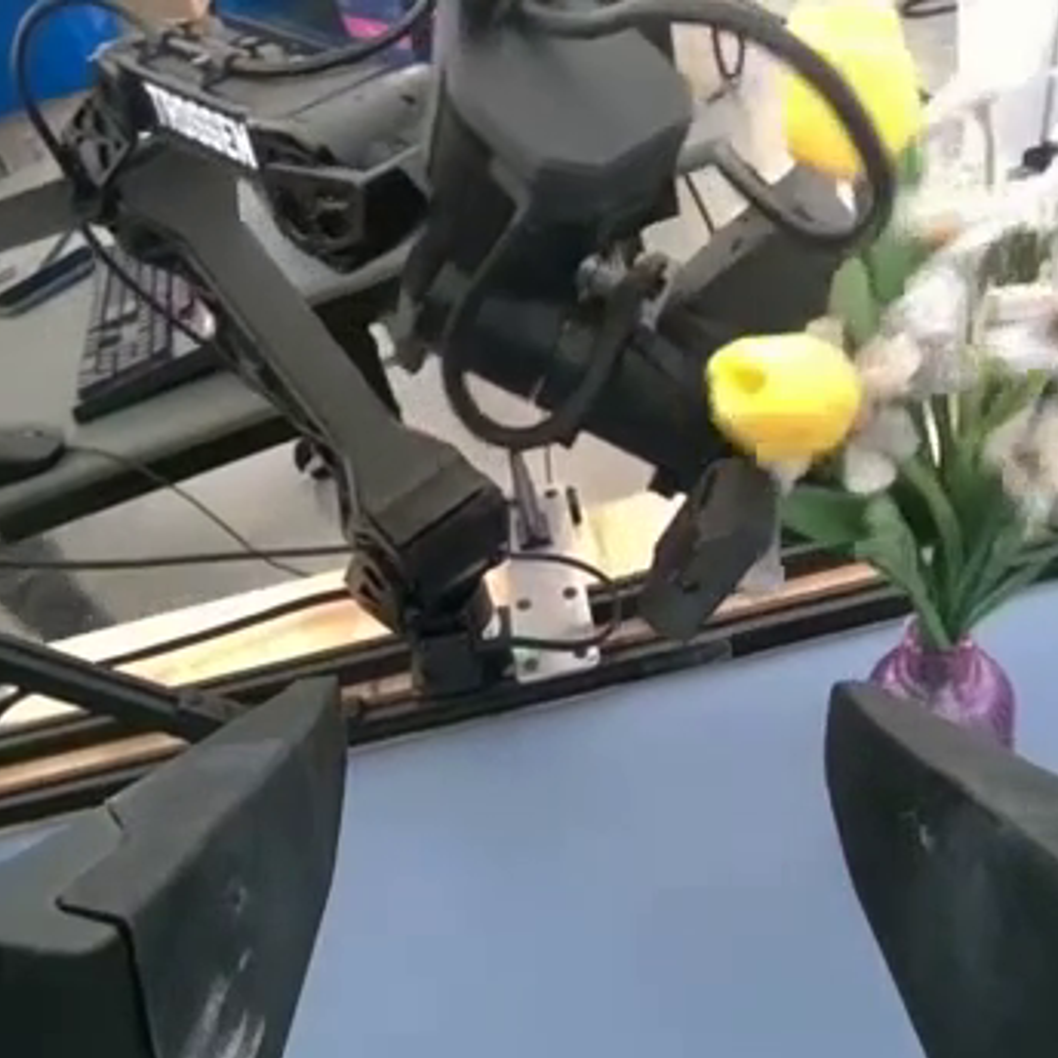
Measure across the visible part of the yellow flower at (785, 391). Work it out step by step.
True size ≈ 3.5 cm
Edge pixels: (782, 337), (790, 463)
Apparent size = √((790 - 782)² + (463 - 337)²) = 126 px
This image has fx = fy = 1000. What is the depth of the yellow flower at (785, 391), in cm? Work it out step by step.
Distance from the camera = focal length · true size / apparent size = 1000 · 3.5 / 126 = 27.8 cm
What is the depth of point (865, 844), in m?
0.096
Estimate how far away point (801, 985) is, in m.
0.440
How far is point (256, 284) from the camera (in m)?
0.528
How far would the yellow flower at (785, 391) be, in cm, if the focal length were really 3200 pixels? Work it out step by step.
Distance from the camera = focal length · true size / apparent size = 3200 · 3.5 / 126 = 88.9 cm
